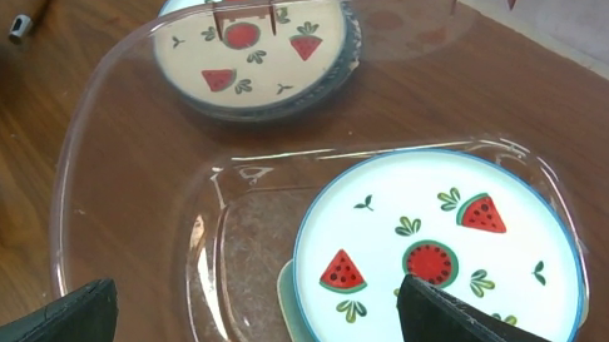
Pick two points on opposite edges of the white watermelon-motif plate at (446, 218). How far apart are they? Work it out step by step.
True span: about 20.6 cm
Edge pixels: (304, 319), (556, 217)
Span in the image = sqrt((556 - 304)^2 + (319 - 217)^2) = 272 px
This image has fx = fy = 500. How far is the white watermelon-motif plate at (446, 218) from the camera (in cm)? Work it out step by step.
Distance from the camera = focal length * true span / span in the image = 500 * 20.6 / 272 = 37.9 cm
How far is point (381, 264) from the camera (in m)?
0.383
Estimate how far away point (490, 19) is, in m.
0.369
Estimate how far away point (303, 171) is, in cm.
47.9
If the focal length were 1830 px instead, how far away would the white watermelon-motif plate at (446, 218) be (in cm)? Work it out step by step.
Distance from the camera = focal length * true span / span in the image = 1830 * 20.6 / 272 = 138.6 cm
